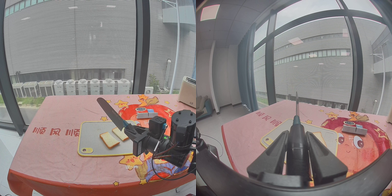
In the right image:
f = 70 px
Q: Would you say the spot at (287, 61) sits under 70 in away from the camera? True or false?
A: true
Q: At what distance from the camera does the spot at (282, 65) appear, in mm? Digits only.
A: 1174
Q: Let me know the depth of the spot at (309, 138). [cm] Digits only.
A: 7.0
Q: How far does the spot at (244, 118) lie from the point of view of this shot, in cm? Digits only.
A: 36.6
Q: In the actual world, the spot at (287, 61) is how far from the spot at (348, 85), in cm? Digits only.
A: 101.3
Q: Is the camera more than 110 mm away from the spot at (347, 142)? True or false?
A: true
